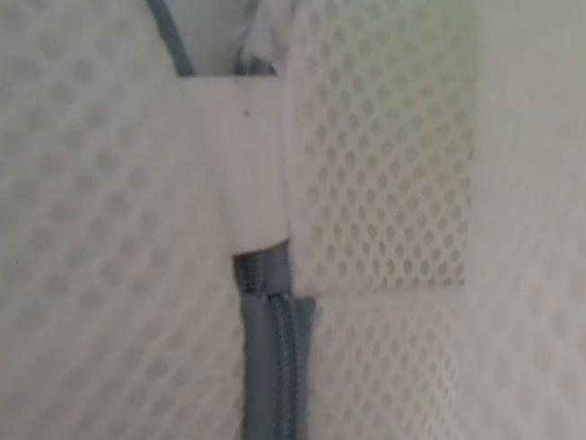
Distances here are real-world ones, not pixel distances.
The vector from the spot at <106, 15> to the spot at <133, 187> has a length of 2 cm.
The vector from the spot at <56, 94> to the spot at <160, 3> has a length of 2 cm.
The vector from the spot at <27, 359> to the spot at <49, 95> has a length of 3 cm.
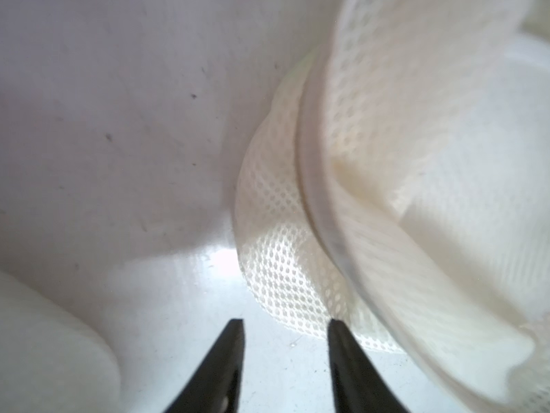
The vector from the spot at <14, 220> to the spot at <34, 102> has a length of 4 cm.
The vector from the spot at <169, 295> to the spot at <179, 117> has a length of 8 cm.
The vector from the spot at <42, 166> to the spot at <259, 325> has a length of 13 cm.
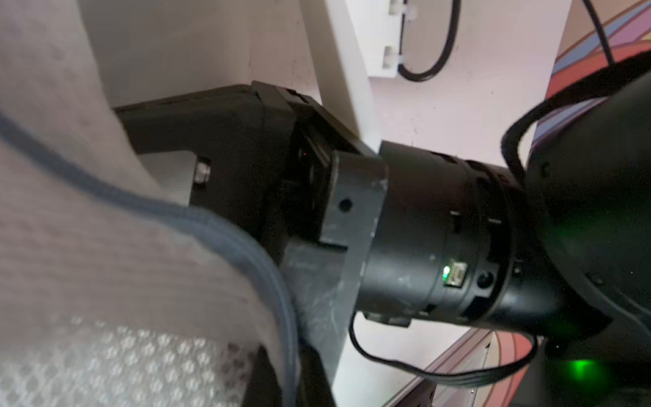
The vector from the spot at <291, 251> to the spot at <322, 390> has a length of 3 cm.
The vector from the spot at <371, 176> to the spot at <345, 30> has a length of 4 cm.
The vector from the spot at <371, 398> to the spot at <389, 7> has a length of 39 cm.
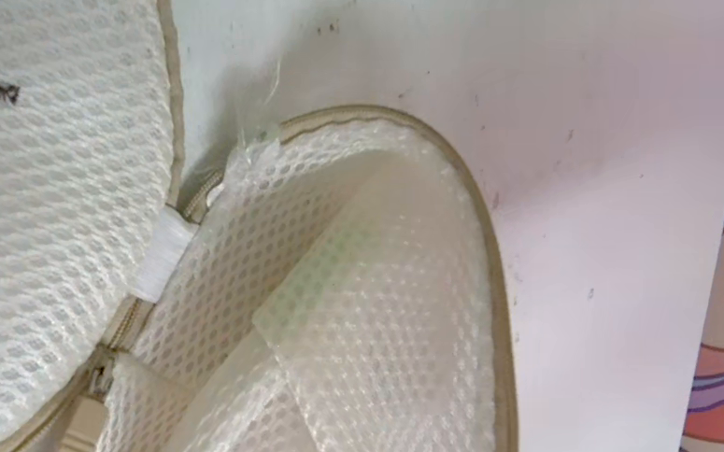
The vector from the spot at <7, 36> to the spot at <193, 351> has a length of 9 cm.
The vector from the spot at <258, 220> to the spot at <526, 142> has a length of 16 cm.
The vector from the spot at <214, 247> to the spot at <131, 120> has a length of 4 cm.
